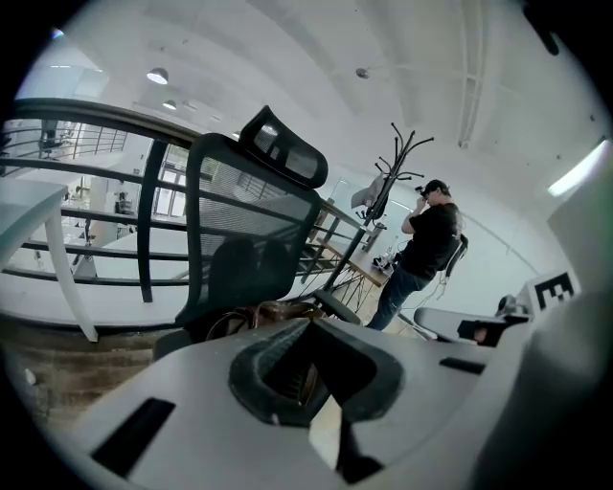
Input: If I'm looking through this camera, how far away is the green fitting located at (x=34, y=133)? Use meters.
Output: green fitting not visible
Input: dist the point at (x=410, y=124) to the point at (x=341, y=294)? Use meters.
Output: 3.678 metres
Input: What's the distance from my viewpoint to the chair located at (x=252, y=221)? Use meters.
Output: 0.422 metres
